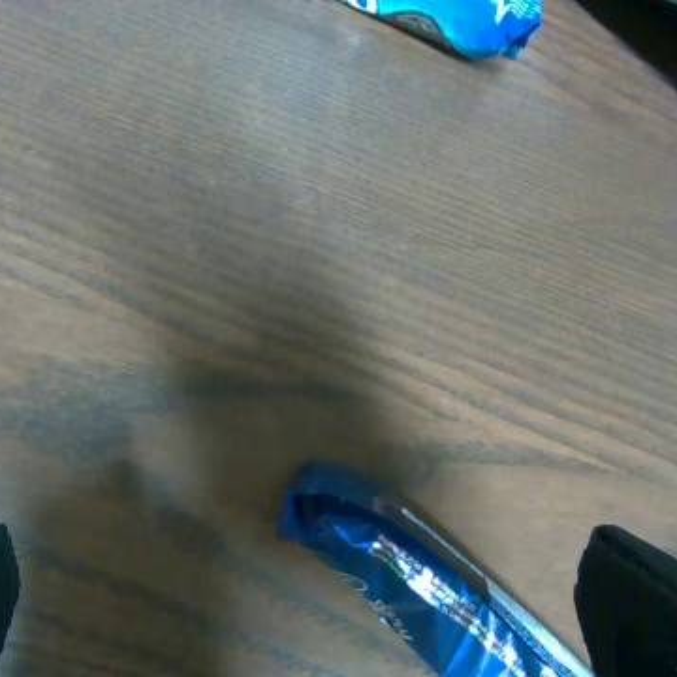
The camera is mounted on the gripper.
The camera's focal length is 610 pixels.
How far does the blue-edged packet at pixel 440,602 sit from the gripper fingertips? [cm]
10.7 centimetres
